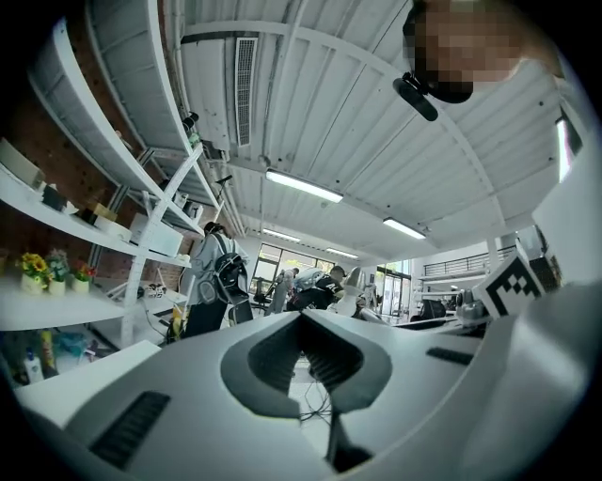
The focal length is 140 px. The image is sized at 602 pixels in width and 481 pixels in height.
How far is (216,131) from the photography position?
1354 mm

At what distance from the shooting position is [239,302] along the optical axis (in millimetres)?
1048

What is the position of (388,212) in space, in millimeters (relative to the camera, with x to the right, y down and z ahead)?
(1922, -621, 2804)

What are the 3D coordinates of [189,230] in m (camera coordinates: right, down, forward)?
(-1.482, -0.137, 1.596)

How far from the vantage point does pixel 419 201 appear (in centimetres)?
221.7

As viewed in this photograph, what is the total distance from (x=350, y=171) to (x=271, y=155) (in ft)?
4.277

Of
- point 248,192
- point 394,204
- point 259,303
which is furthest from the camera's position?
point 259,303

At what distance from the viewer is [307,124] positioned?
1500mm

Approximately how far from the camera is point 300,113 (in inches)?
53.77

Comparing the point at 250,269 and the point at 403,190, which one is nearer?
the point at 403,190

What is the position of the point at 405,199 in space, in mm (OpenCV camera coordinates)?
(1995, -792, 2301)

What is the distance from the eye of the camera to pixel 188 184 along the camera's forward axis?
1.315 meters

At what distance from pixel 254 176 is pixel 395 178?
2561 millimetres

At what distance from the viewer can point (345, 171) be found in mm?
2112

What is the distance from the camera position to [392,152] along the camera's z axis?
1.557m

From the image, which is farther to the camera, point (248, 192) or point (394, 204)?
point (248, 192)

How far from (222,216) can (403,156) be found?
4.311 metres

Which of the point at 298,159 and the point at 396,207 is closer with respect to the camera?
the point at 298,159

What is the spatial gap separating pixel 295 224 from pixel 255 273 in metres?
2.674

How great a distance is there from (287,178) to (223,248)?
1.386 meters

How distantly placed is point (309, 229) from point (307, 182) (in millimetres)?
2554

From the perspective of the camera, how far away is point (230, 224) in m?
4.509

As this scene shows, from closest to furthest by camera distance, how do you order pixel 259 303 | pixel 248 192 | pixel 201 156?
pixel 201 156, pixel 248 192, pixel 259 303
